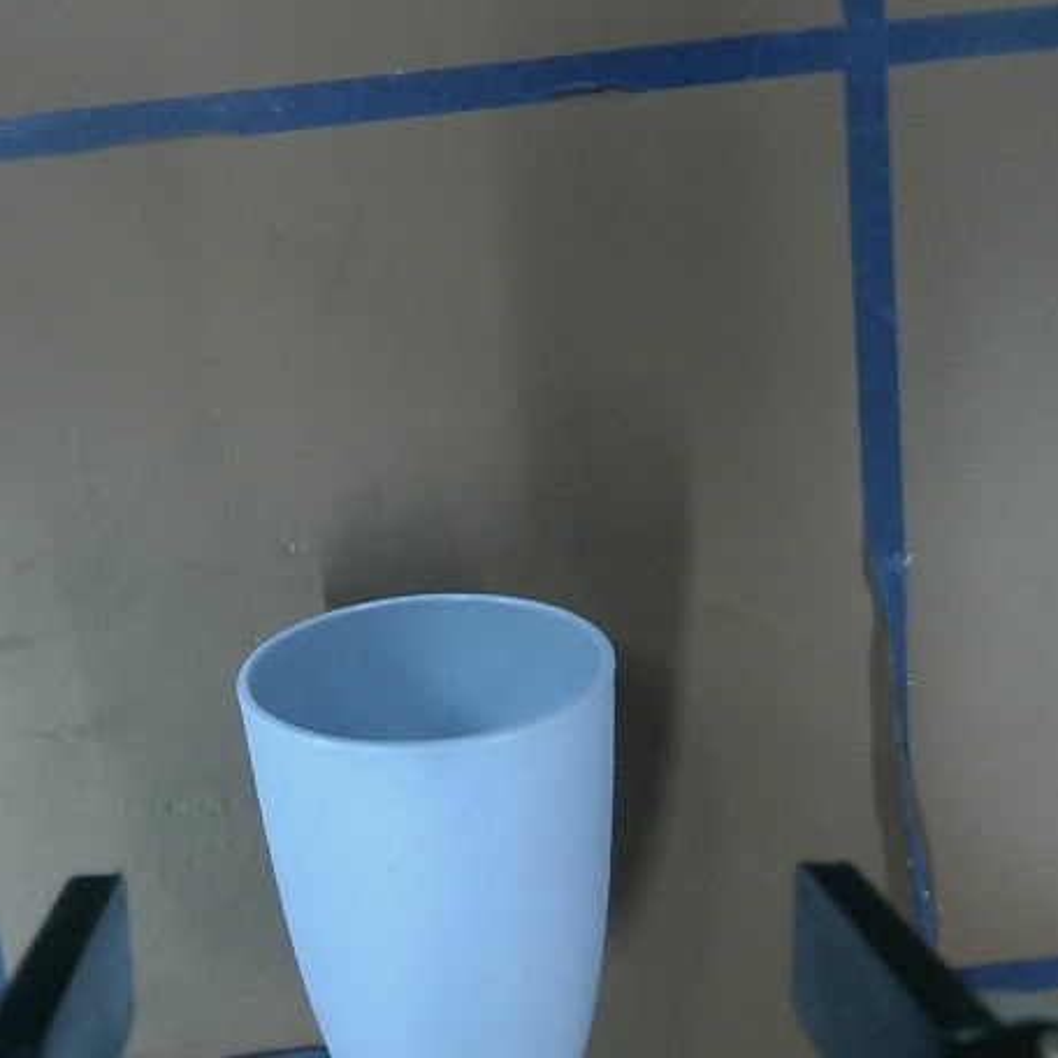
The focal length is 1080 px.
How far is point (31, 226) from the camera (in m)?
0.250
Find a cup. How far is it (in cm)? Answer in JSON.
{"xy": [407, 773], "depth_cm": 19.3}
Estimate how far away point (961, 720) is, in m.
0.271
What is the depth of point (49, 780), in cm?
27.2
